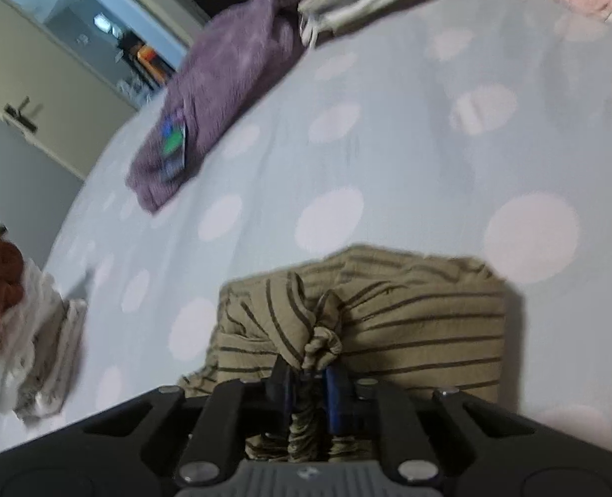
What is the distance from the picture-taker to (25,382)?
46.2 cm

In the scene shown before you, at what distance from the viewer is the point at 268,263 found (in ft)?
1.158

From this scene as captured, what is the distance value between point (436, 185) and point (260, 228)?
7.54 inches

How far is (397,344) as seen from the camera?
14.6 centimetres

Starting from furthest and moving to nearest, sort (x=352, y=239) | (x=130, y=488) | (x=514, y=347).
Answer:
1. (x=352, y=239)
2. (x=514, y=347)
3. (x=130, y=488)

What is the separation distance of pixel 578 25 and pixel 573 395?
37.8 centimetres

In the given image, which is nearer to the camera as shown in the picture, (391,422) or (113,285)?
(391,422)

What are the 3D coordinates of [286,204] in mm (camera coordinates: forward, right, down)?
(387, -21, -46)

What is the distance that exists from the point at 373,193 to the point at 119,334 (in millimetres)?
415

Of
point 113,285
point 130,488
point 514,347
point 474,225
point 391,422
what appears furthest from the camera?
point 113,285

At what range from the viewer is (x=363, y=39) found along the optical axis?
0.508 meters

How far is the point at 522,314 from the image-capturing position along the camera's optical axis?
188 mm

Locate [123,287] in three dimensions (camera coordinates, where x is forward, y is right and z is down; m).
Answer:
(0.556, -0.302, 0.062)

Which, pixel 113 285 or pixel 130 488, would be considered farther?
pixel 113 285

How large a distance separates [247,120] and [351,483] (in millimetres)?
599

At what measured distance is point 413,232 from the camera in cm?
26.9

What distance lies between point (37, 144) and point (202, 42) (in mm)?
1729

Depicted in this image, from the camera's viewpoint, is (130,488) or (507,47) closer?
(130,488)

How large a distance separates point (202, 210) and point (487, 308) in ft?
1.419

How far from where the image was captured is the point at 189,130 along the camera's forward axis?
2.046 ft

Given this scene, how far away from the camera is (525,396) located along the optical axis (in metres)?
0.164

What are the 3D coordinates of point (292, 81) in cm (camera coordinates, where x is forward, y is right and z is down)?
(56.7, -2.3, -27.6)

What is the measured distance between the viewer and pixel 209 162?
587 mm
